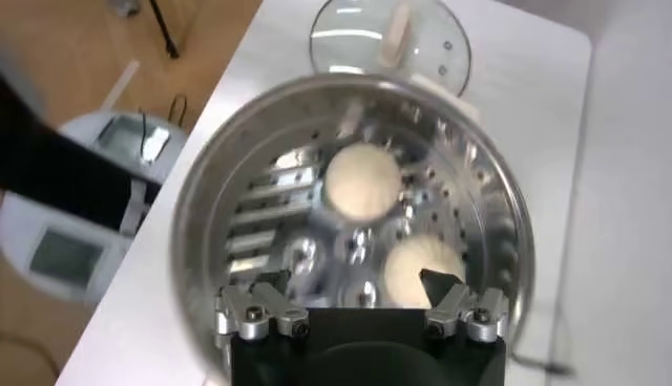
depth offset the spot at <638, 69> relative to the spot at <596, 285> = 7.8 cm
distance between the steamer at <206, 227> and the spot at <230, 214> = 2.9 cm
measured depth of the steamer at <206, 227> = 32.4 cm
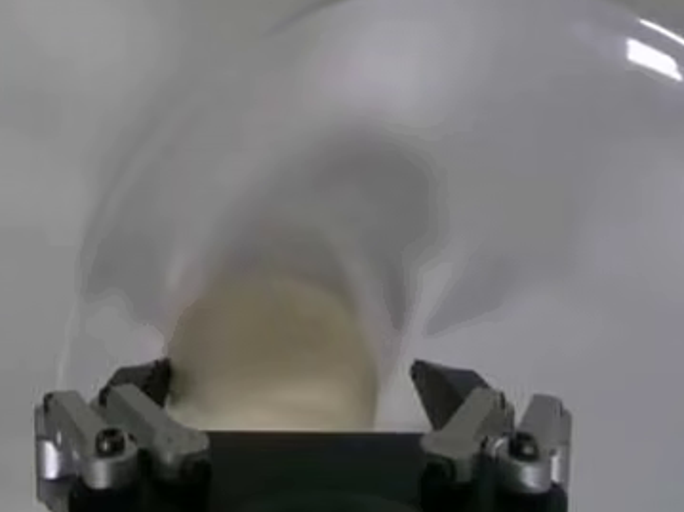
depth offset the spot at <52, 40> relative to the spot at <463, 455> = 9.4 cm
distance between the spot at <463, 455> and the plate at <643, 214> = 15.8 cm
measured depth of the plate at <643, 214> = 26.8 cm
